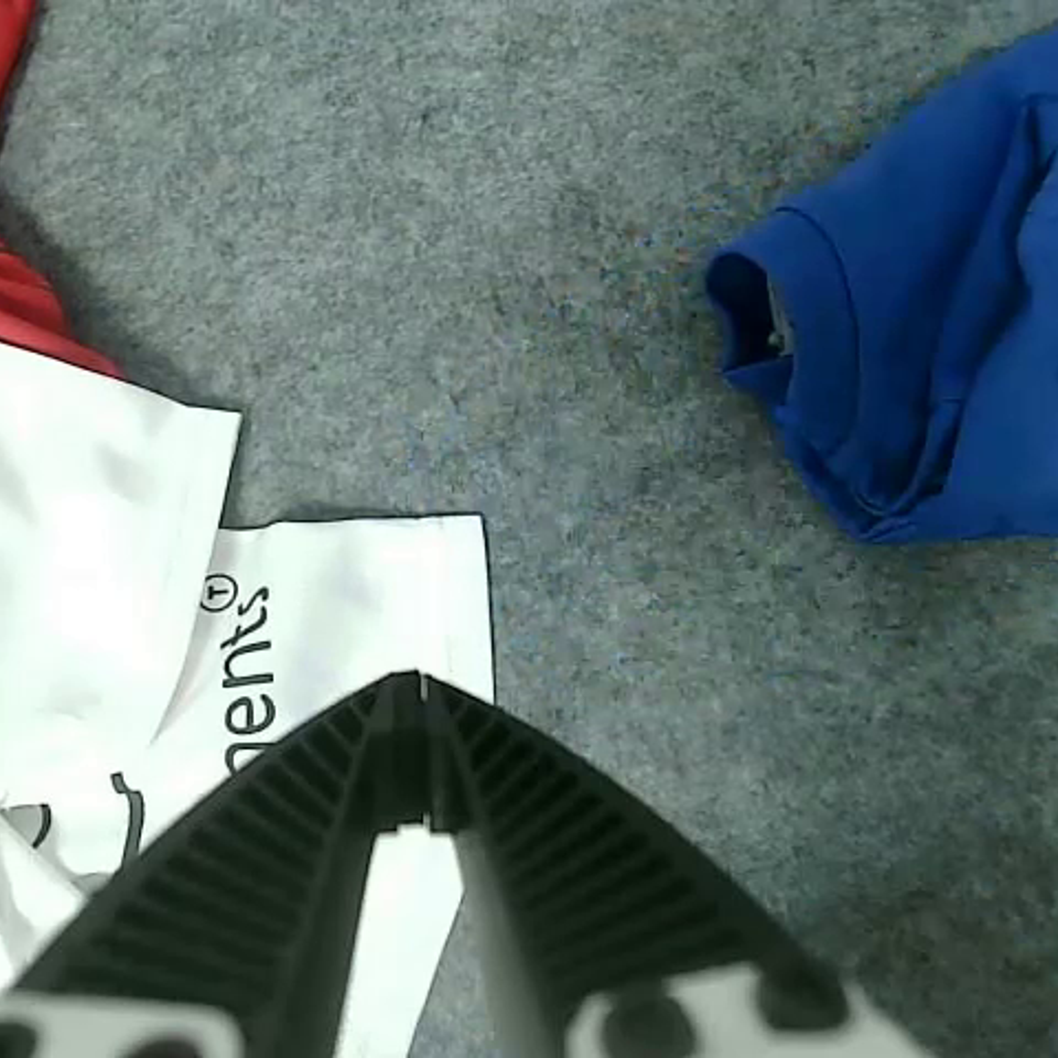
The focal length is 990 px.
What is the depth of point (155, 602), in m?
0.269
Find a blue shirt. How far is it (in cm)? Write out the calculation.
Pixel: (973, 373)
Edge pixels: (948, 84), (948, 536)
Apparent size = 536 - 84 = 452 px
Real size: about 11.5 cm
Distance from the camera = focal length * real size / apparent size = 990 * 11.5 / 452 = 25.2 cm
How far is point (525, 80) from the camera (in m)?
0.284
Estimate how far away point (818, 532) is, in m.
0.261
